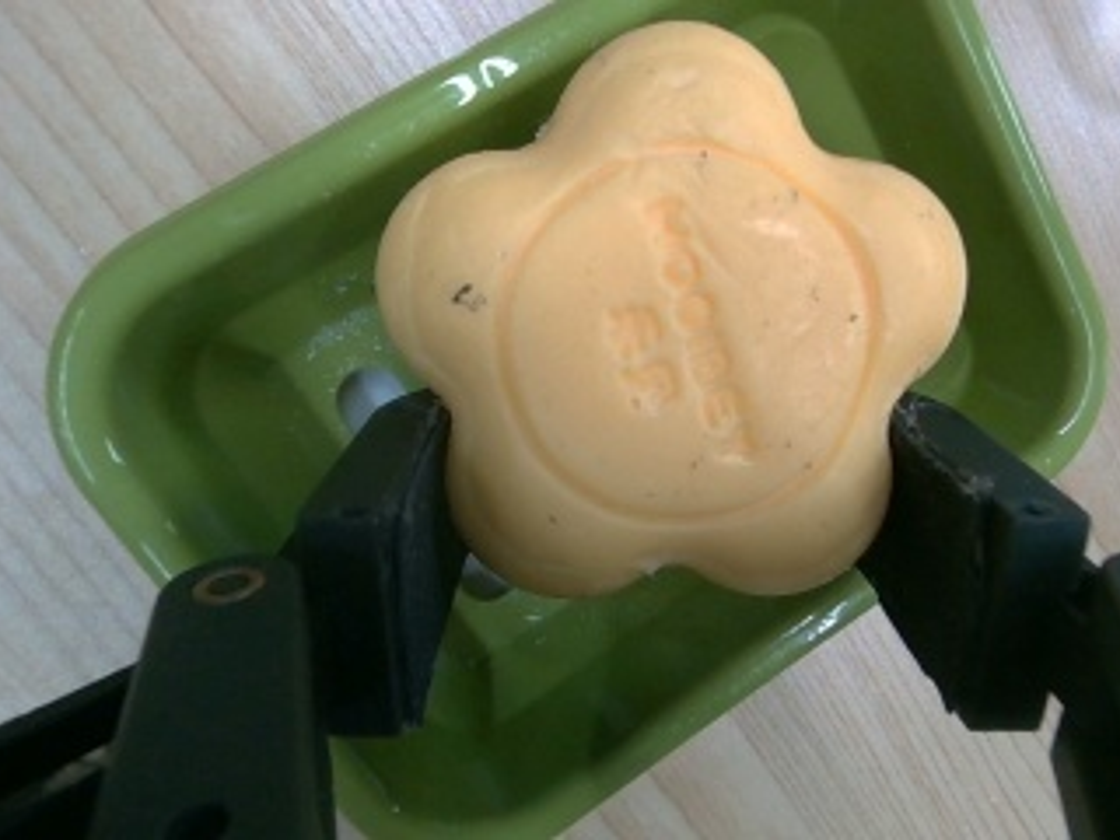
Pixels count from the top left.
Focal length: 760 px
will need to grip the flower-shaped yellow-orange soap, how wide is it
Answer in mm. 53 millimetres.
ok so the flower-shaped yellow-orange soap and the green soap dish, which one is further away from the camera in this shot The green soap dish.
